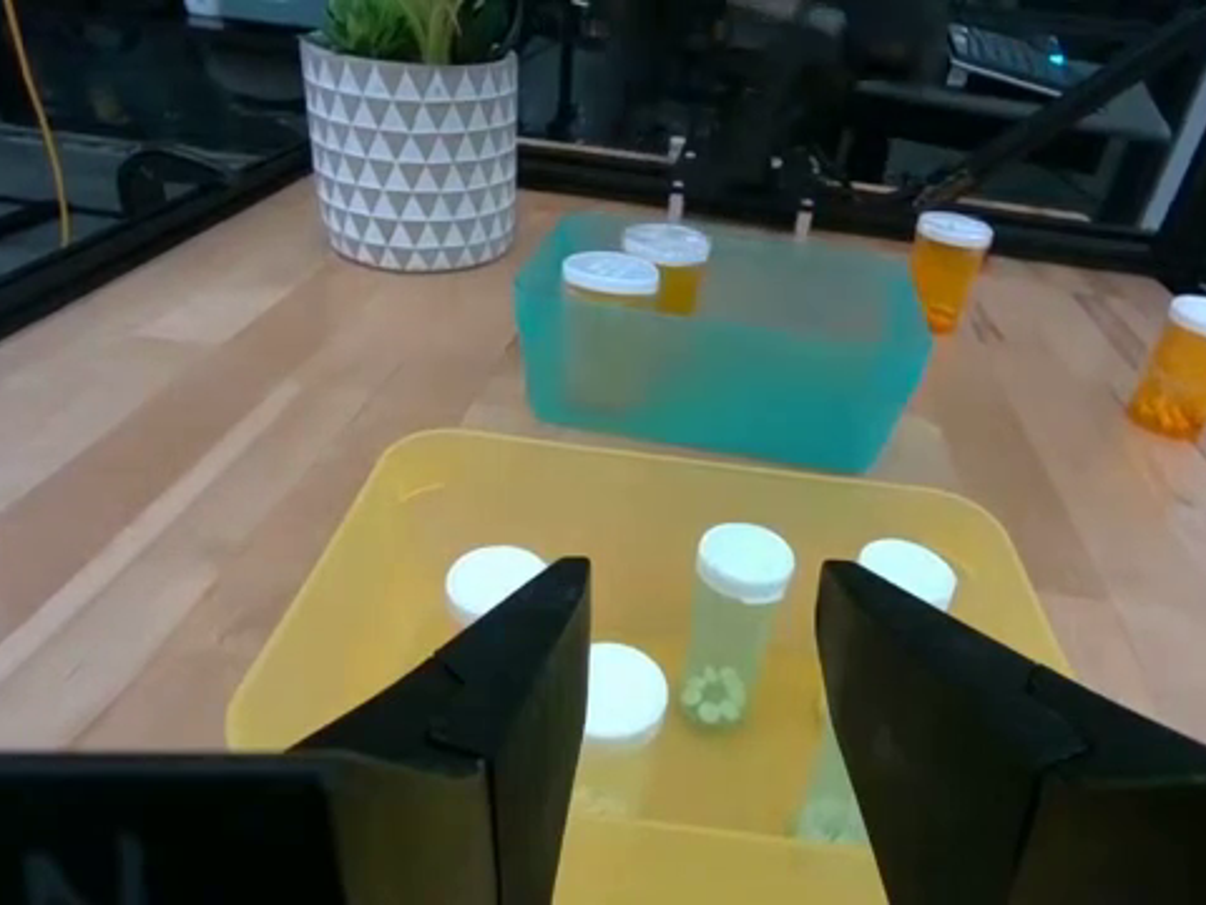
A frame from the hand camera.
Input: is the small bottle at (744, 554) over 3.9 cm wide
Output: no
